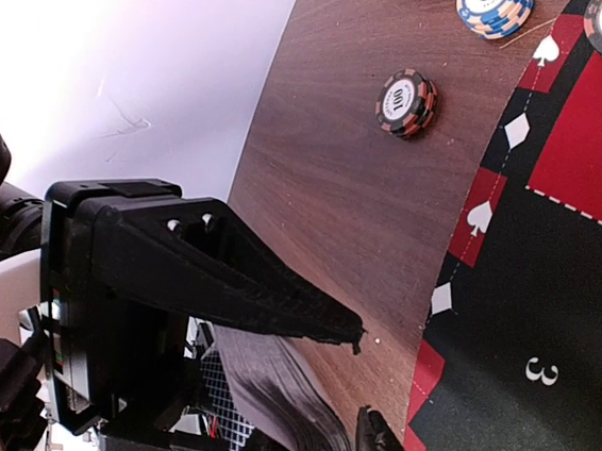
> how far away is pixel <420, 131> from the camera in this shot
7.5 inches.
> What's the range from the camera to pixel <109, 186>?
4.4 inches.
> Compare the depth of pixel <219, 112> and pixel <168, 221>; which is closer to the camera?
Pixel <168, 221>.
> Between pixel <229, 447> and pixel <420, 131>, how far is it?
7.1 inches.
> How far is pixel <433, 381> from where the picture was taken?
5.9 inches.
